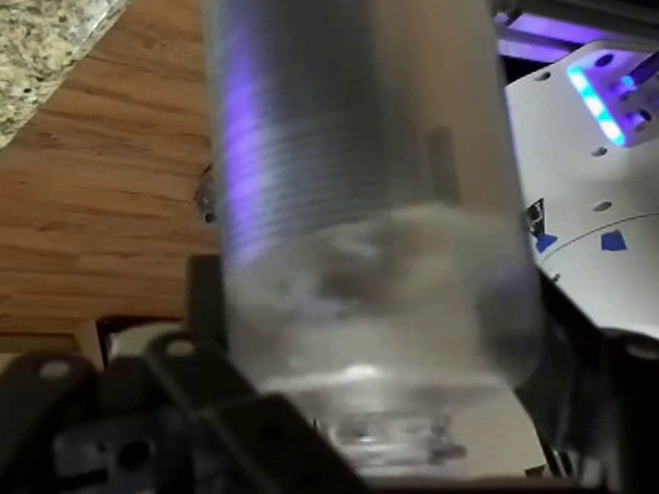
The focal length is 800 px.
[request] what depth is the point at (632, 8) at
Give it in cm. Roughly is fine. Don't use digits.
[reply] Seventy centimetres
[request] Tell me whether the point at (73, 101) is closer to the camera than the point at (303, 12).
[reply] Nope
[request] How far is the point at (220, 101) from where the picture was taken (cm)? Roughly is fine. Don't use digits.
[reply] Fifteen centimetres
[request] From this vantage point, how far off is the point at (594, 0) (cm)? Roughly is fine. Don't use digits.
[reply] Sixty-seven centimetres
